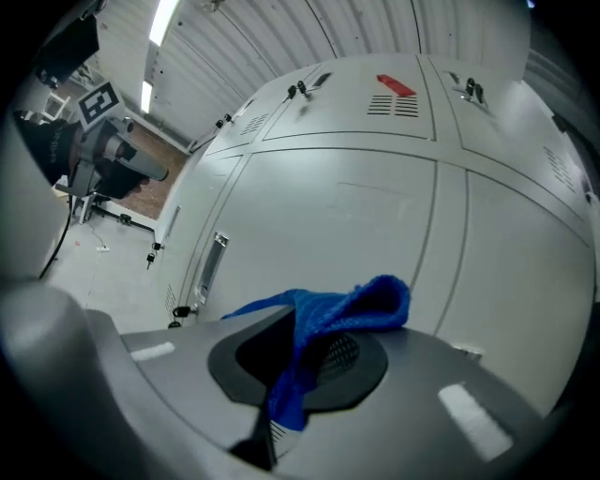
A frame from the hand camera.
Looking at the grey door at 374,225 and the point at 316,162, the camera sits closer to the grey door at 374,225.
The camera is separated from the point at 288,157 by 17.9cm.
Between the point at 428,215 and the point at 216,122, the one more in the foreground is the point at 428,215.
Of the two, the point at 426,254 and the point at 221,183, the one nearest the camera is the point at 426,254.
